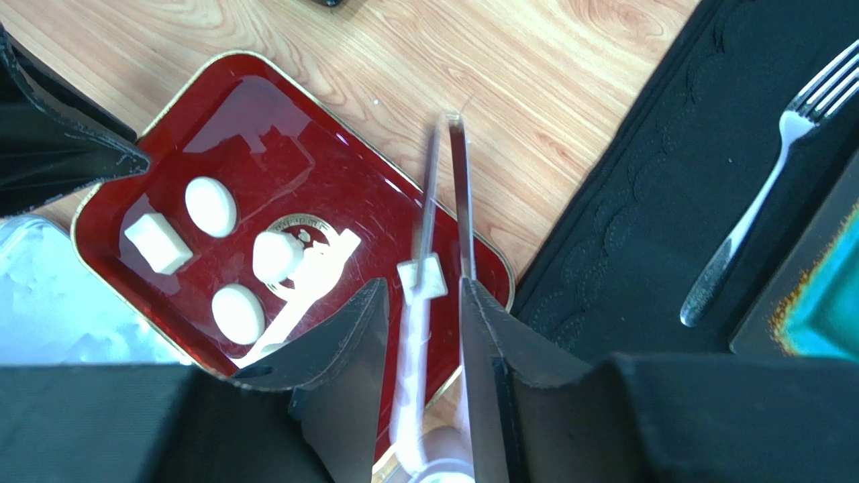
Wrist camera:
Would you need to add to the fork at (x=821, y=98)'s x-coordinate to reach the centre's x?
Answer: No.
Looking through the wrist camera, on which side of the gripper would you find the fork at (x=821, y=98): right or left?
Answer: Right.
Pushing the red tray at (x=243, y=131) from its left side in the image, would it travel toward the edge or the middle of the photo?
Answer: The middle.
